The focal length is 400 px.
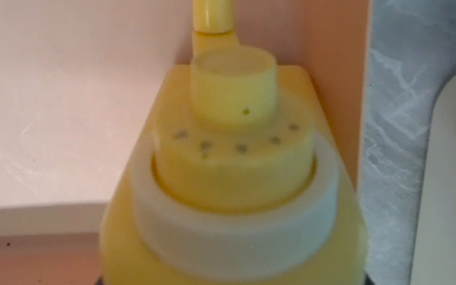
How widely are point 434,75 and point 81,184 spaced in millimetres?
132

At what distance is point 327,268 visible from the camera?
0.225 feet

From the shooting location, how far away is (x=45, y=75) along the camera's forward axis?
5.22 inches

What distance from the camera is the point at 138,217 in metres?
0.07

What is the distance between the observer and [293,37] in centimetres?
12.8

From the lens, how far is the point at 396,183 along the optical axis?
0.16m

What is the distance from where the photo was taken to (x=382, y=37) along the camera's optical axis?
131 millimetres

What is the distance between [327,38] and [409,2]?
3.9 cm

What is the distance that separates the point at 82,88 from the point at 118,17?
0.03 metres

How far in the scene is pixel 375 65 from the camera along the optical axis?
0.14 meters

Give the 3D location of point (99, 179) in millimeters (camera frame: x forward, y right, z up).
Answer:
(152, -47, -11)

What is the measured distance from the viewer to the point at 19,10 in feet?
0.40

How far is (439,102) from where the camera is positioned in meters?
0.14

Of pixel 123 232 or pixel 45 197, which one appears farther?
pixel 45 197

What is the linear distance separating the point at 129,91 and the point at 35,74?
32 millimetres

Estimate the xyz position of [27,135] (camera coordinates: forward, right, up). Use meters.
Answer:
(0.143, -0.070, 0.003)

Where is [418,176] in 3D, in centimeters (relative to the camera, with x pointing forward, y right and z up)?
(15.6, 7.3, -1.1)

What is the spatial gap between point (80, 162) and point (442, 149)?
126mm

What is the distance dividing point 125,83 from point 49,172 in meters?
0.04
